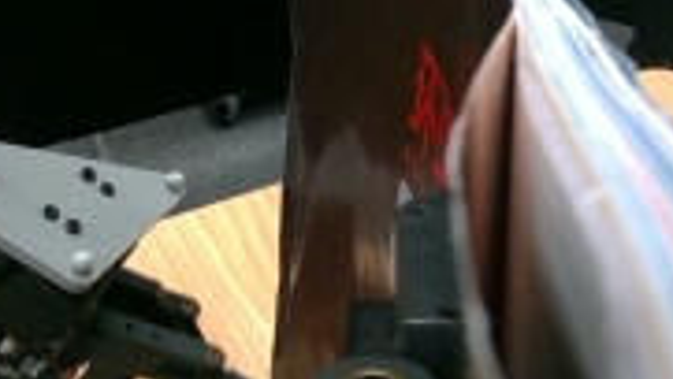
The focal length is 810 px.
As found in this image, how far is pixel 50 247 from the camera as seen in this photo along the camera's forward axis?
23.2 centimetres

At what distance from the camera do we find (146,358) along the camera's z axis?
284 mm

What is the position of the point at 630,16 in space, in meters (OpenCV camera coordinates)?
(0.604, -0.355, 1.613)

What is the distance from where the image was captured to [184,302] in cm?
30.4

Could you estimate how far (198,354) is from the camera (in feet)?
0.964

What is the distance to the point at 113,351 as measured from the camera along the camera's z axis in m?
0.278

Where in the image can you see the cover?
(366, 39)

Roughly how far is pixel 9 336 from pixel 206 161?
55.80 inches

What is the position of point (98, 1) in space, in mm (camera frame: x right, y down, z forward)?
(-395, -316, 1402)

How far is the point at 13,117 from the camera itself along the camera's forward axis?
1472 millimetres

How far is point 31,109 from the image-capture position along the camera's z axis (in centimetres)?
147.8

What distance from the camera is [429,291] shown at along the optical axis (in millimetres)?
83
